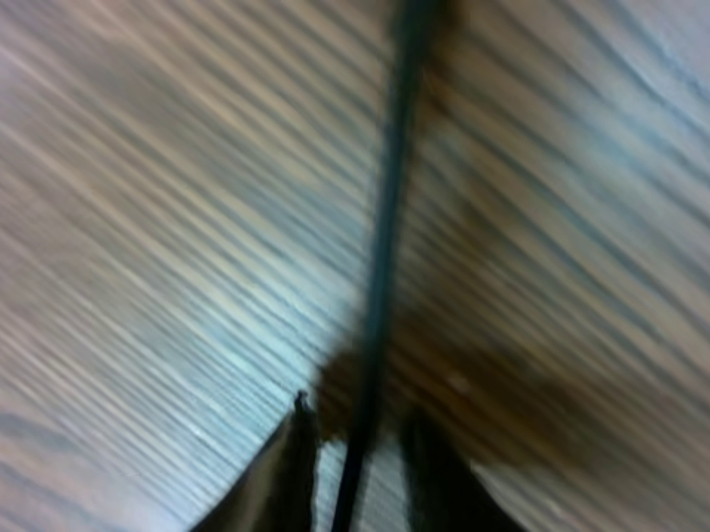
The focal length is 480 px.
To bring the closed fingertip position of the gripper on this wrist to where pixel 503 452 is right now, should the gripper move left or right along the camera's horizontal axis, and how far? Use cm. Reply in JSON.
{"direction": "right", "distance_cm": 2.6}

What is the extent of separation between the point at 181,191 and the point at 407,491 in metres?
0.078

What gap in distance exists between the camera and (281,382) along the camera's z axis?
0.336 ft

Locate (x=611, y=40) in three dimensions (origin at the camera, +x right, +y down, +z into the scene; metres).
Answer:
(0.039, -0.034, 0.071)

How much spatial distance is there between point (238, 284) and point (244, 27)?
4.8 centimetres

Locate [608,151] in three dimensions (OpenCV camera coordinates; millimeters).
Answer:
(41, -18, 75)

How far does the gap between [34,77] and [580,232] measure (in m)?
0.109

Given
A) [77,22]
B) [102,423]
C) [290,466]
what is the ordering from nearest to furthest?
[290,466], [77,22], [102,423]

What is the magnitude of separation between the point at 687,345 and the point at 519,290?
2.9cm

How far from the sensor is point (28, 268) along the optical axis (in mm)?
111

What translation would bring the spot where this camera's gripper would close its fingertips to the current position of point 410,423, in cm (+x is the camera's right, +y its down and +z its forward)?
(0.8, -0.2, 0.3)

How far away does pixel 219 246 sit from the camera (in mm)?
97

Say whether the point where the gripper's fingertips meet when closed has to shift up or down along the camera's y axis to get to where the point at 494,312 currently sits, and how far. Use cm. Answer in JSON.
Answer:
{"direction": "up", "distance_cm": 2.6}

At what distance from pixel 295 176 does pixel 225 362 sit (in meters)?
0.044

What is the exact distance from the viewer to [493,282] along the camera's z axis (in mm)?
85

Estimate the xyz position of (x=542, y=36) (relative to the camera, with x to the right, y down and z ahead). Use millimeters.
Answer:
(29, -36, 73)

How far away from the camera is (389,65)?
8.0 centimetres

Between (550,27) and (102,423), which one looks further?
(102,423)

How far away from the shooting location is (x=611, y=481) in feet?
0.295

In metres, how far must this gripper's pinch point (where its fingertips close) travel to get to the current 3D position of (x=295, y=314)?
0.029

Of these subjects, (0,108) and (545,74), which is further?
(0,108)

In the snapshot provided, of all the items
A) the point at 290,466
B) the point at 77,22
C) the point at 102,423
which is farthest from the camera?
the point at 102,423

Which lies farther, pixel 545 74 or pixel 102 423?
pixel 102 423

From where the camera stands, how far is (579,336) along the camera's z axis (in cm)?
8.4

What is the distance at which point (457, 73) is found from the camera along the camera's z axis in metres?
0.077

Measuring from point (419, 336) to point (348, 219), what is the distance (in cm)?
2.6

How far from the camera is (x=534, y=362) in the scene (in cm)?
8.7
